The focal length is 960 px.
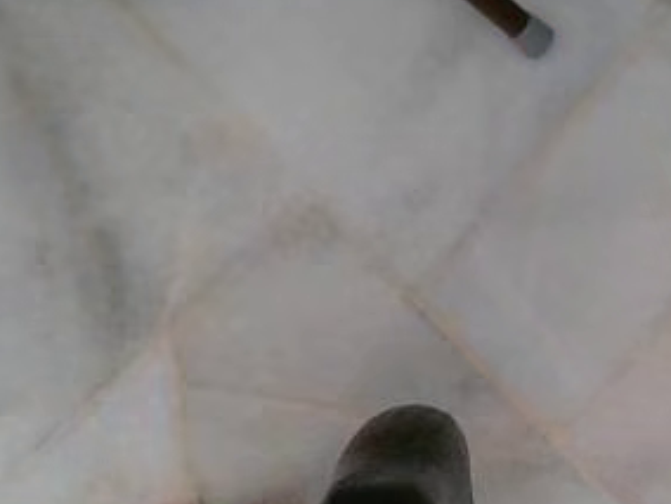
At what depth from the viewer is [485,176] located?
709mm

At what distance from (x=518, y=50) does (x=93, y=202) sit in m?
0.340

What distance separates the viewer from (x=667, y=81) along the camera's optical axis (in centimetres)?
70.3

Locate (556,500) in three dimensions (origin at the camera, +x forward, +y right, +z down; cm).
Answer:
(63.5, 15.2, 17.2)

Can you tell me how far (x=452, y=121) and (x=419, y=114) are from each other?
0.026m

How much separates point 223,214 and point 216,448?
0.571 ft

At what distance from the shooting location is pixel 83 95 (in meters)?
0.791

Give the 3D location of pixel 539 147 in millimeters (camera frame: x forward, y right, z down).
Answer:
(707, 152, -76)

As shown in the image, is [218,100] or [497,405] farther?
[218,100]

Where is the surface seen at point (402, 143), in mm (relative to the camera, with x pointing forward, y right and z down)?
(728, 52, -79)

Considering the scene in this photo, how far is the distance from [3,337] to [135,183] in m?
0.149

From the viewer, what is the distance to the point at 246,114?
759mm

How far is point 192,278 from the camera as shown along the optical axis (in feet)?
2.401

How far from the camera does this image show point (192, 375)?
2.334 feet

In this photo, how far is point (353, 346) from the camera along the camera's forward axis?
2.277ft

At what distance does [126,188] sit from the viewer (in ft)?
2.501

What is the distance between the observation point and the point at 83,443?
2.341 feet

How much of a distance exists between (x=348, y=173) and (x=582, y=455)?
10.63 inches

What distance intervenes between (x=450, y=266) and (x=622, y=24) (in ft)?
0.748

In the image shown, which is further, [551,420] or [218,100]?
[218,100]
